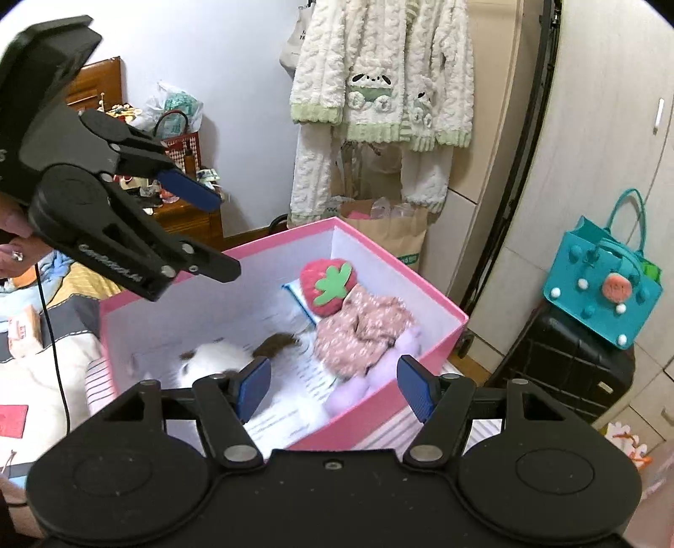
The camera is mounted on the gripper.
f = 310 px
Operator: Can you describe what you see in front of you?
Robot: I see a bedroom with black gripper parts in the foreground, an open box holding soft items, fluffy clothes hanging up, and a bag near some pale cupboards.
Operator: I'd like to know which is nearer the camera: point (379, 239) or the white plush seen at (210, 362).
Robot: The white plush seen at (210, 362).
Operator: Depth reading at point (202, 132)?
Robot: 110.7cm.
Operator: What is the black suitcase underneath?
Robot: A handbag with pom-poms.
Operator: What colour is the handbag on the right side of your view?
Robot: The handbag is teal.
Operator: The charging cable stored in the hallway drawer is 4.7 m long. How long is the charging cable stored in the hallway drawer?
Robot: 4.7 m
